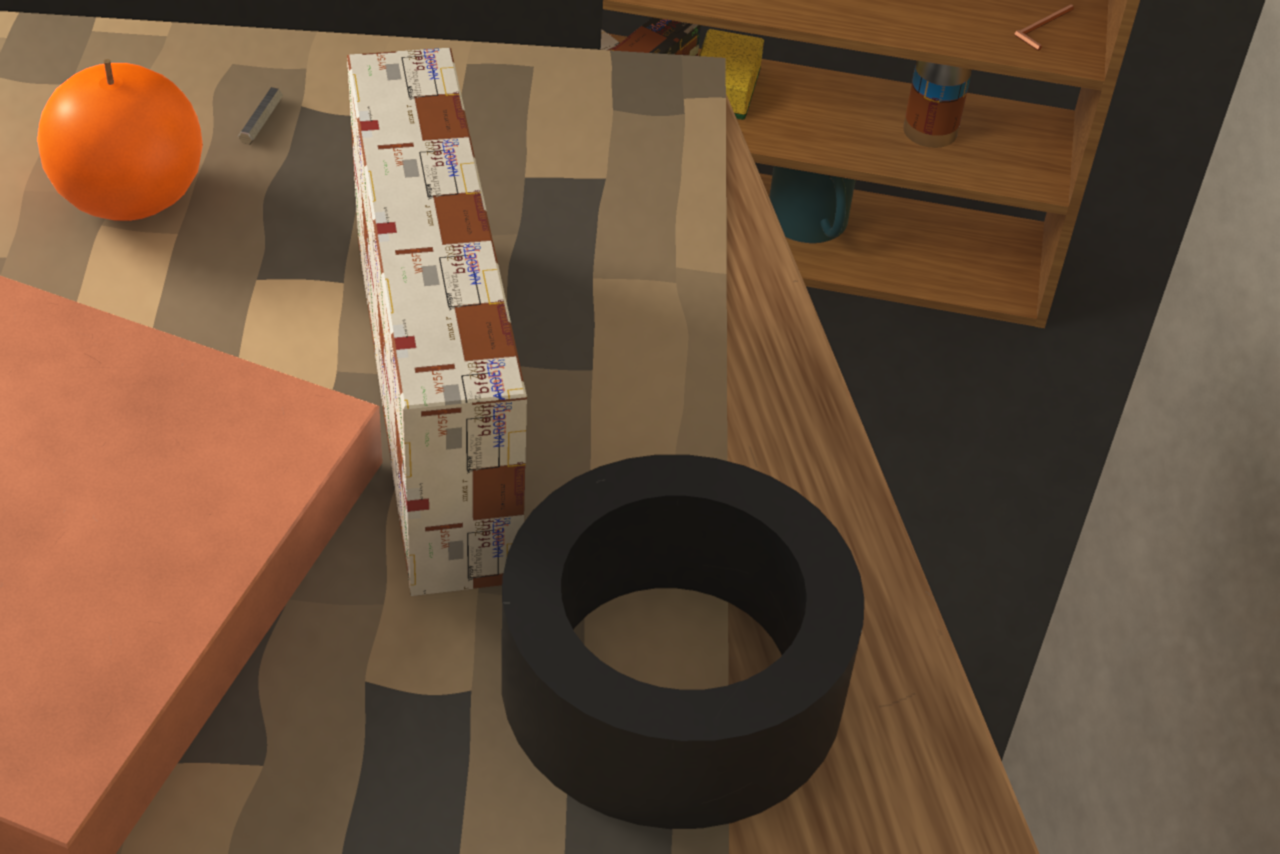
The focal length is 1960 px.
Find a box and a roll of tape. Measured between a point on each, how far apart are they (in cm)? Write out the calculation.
Box: at (437, 321), depth: about 61.4 cm
Roll of tape: at (663, 731), depth: about 56.6 cm
Gap in the image plane: about 14.0 cm
Depth gap = 61.4 - 56.6 = 4.8 cm
Distance = sqrt(gap in the image plane^2 + depth gap^2) = sqrt(14.0^2 + 4.8^2) = 14.8 cm
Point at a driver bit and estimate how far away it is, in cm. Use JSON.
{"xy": [260, 116], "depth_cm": 81.4}
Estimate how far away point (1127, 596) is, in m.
1.134
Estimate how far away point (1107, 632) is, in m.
1.168
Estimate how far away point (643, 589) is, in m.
0.662
